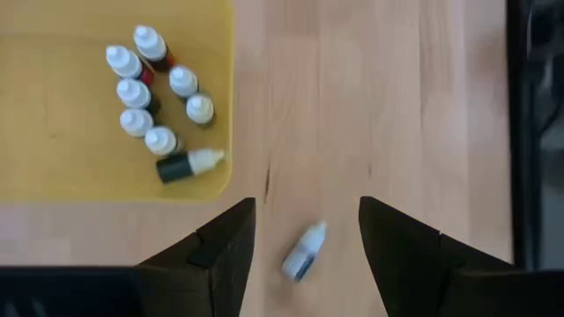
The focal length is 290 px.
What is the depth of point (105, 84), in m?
0.220
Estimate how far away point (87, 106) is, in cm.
21.7
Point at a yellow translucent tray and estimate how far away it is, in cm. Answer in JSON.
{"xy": [73, 159], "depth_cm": 21.4}
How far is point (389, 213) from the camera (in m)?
0.089
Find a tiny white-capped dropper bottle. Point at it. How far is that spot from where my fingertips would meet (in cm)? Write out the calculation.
Where the fingertips would meet: pixel (310, 211), depth ≈ 11.0 cm
Tiny white-capped dropper bottle: pixel (298, 262), depth ≈ 21.6 cm
Forward = object depth - fingertip depth = 21.6 - 11.0 = 10.6 cm
Right of the fingertips ≈ 0.0 cm
Down from the fingertips ≈ 5.8 cm
Distance = √(forward² + right² + down²) = √(10.6² + 0.0² + 5.8²) = 12.1 cm
